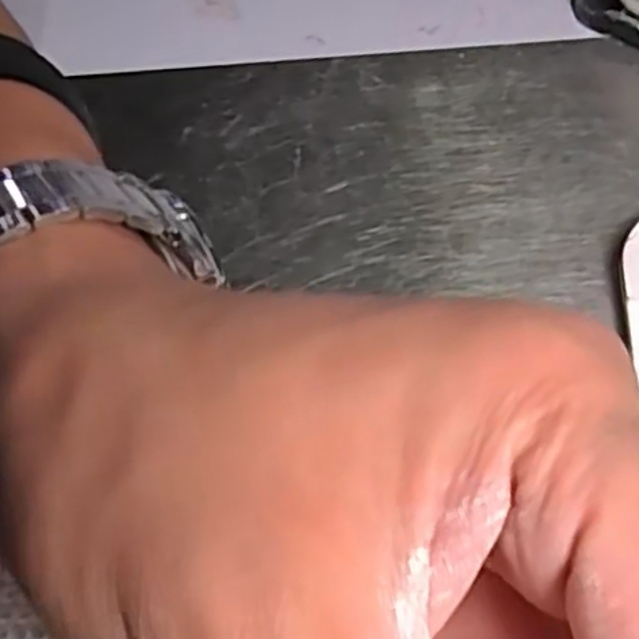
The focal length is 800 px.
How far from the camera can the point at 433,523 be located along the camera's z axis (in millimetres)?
94

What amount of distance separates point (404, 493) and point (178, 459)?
2.6 centimetres

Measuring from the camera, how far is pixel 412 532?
0.309 ft

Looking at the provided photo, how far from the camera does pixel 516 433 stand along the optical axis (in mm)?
91

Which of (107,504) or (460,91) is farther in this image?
(460,91)

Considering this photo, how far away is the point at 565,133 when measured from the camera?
23.5 cm

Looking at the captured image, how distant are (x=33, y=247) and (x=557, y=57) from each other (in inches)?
7.18

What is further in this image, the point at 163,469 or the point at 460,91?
the point at 460,91

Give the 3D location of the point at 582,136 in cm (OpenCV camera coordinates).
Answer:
(8.1, -5.6, 23.4)

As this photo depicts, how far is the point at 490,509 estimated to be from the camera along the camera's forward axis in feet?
0.30

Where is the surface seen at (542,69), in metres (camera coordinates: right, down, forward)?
(0.072, -0.080, 0.244)

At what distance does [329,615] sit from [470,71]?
0.20 m

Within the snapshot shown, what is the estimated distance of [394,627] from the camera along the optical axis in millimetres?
92

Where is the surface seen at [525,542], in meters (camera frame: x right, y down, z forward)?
(0.023, 0.024, 0.089)

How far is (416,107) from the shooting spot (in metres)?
0.24

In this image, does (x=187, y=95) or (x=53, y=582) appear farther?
(x=187, y=95)

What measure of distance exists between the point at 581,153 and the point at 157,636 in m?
0.19

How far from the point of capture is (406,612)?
93 mm

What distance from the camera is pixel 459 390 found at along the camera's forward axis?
9.5 cm
